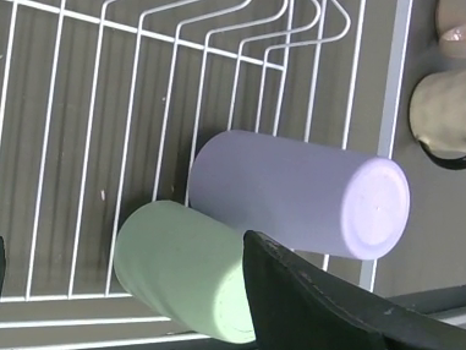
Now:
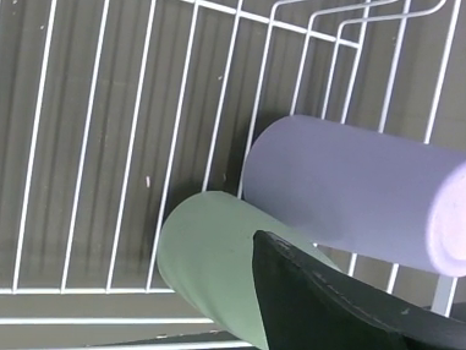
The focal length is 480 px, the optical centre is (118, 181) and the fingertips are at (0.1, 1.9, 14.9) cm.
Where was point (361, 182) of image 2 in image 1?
[288, 184]
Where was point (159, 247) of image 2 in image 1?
[116, 255]
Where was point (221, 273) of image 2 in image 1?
[175, 275]
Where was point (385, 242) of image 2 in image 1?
[311, 233]
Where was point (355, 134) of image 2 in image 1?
[285, 144]
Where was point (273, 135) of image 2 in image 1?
[213, 148]
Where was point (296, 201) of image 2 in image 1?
[236, 205]
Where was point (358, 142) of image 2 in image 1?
[287, 151]
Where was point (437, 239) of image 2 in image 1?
[350, 228]
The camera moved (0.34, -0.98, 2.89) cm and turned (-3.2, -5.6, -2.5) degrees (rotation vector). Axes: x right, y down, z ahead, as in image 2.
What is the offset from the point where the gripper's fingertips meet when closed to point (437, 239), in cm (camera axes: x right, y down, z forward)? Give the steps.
In image 1: (350, 228)
Lens distortion: small
Without the rotation = (350, 228) rotated by (3.2, 5.6, 2.5) degrees = (408, 214)
Parallax in x = 408 - 437 = -29 px
Pixels from centre = 408 - 118 = 290 px
Depth = (focal length * move right - pixels from centre * move ahead) / parallax = (480 * 0.34 - 290 * 2.89) / (-29) = (163.2 - 838.1) / (-29) = -674.9 / (-29) = 23.3 cm
Right of the camera ~ 15.7 cm
Down from the camera ~ 2.8 cm
From the fingertips = (right, down, depth) - fingertips = (15.7, 2.8, 23.3) - (0.1, 1.9, 14.9) = (15.6, 0.9, 8.4) cm
Is that point where the fingertips would close? no
